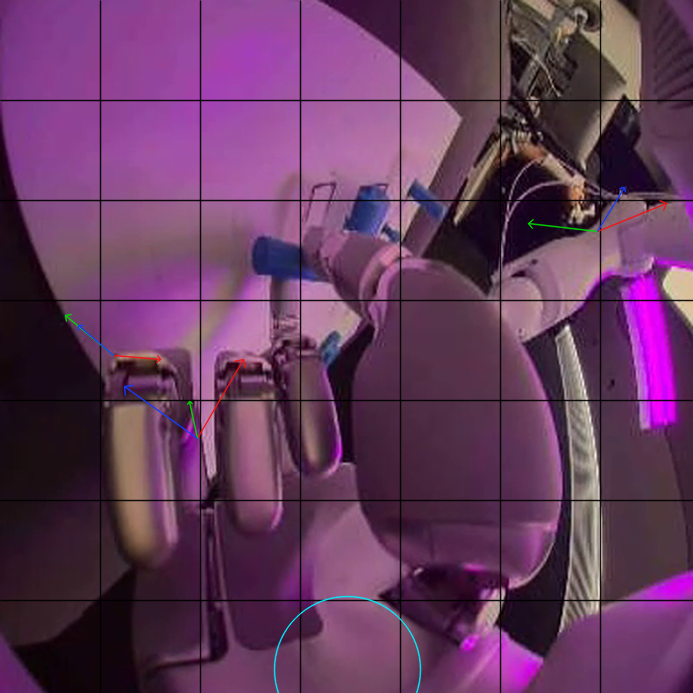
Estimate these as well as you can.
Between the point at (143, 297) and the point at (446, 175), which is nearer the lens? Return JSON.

{"answer": "point at (143, 297)"}

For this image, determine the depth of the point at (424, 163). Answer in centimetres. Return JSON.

{"answer_cm": 23.0}

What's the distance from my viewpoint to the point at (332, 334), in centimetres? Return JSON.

{"answer_cm": 35.5}

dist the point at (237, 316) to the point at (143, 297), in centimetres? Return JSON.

{"answer_cm": 6.6}

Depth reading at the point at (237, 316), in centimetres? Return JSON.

{"answer_cm": 14.0}

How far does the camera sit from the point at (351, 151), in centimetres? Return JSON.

{"answer_cm": 12.8}

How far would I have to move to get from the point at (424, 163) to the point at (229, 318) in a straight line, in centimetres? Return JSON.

{"answer_cm": 23.9}

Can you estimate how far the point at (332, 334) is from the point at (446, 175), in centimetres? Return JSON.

{"answer_cm": 28.1}

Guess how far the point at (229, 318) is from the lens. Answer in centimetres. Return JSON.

{"answer_cm": 13.5}

